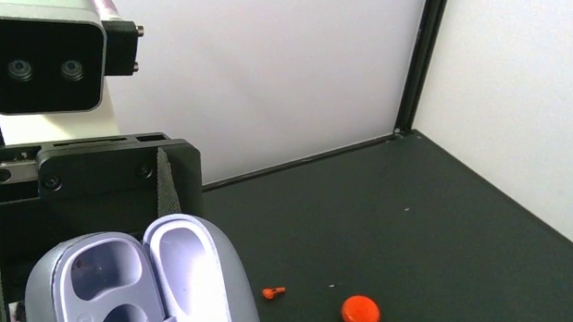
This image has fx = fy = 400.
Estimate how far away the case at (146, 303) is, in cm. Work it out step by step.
True size ≈ 5.7 cm
Endpoints: (26, 308), (253, 299)
Size in pixels = √((253 − 26)² + (308 − 299)²) = 227 px
Depth = focal length × true size ÷ size in pixels = 400 × 5.7 ÷ 227 = 10.0 cm
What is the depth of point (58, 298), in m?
0.091
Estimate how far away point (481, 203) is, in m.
0.728
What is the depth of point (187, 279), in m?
0.109
